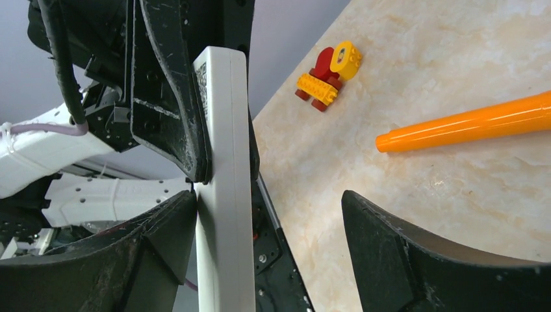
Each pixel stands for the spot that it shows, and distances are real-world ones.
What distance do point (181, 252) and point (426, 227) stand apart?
0.972ft

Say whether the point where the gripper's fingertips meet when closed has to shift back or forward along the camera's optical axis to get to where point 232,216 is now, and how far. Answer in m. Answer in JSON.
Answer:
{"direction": "back", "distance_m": 0.024}

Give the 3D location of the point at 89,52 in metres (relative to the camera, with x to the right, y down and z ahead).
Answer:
(-0.151, -0.086, 0.226)

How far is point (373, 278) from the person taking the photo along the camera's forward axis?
0.103 metres

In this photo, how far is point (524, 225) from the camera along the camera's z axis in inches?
10.27

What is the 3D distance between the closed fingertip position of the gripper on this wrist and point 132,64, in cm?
11.4

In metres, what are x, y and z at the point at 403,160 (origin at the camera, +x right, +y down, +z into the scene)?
(0.170, 0.004, 0.372)

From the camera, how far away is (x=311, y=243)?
1.423ft

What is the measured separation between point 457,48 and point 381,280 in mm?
395

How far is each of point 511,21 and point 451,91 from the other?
0.330ft

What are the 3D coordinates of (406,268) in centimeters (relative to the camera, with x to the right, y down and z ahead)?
(3.6, 3.1, 7.8)

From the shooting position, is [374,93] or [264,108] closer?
[374,93]

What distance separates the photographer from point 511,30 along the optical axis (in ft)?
1.089

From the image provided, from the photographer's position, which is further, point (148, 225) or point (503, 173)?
point (503, 173)

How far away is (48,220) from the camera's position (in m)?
0.378

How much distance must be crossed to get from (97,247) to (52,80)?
26.04 inches

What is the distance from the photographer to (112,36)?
0.723 feet

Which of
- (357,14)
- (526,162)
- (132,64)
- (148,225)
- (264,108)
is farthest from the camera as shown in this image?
(264,108)

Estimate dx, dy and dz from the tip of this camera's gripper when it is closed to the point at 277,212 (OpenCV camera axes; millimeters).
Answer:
(8, 80, 364)

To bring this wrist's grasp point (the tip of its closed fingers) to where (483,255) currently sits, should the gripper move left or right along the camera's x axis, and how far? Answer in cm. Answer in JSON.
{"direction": "right", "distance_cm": 5.7}

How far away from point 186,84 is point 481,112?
301 millimetres

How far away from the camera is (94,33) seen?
21.5 centimetres

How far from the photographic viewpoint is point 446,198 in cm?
31.8

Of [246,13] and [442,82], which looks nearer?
[246,13]

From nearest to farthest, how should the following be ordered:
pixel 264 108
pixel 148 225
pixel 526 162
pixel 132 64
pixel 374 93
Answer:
pixel 148 225 → pixel 132 64 → pixel 526 162 → pixel 374 93 → pixel 264 108

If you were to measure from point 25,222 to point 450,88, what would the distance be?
1.905ft

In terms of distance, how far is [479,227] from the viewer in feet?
0.937
